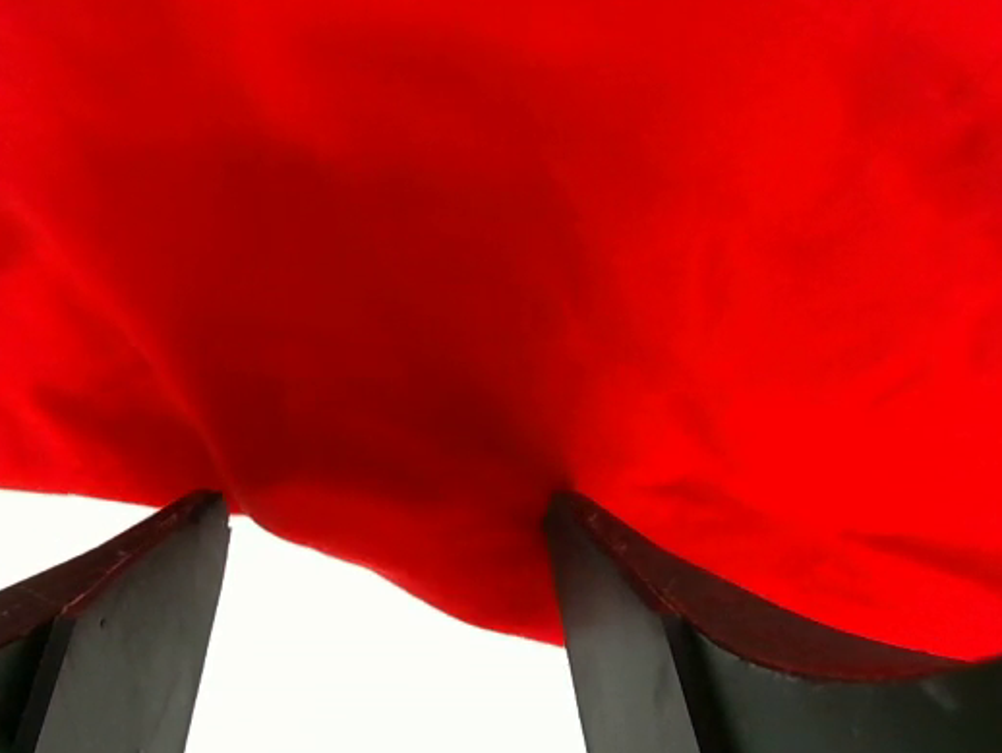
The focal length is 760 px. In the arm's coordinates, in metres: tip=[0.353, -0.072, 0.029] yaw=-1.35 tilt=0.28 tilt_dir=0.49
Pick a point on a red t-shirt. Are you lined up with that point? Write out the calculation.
Red t-shirt: at (428, 235)
Where the gripper would land: (383, 501)
Offset right in the image ≈ 0.009 m
Offset up in the image ≈ 0.053 m
Image right, in the arm's axes = (cos(yaw), sin(yaw)) = (cos(-1.35), sin(-1.35)) = (0.219, -0.976)
Image up, in the arm's axes = (-sin(yaw), cos(yaw)) = (0.976, 0.219)
Move = offset right × image right + offset up × image up = 0.009 × (0.219, -0.976) + 0.053 × (0.976, 0.219) = (0.054, 0.003) m
Goal = tip + move = (0.353, -0.072) + (0.054, 0.003) = (0.407, -0.069) m
Length of the move = √(0.054² + 0.003²) = 0.054 m
Lined up (within 0.02 m)? 0.054 ≥ 0.02, so no
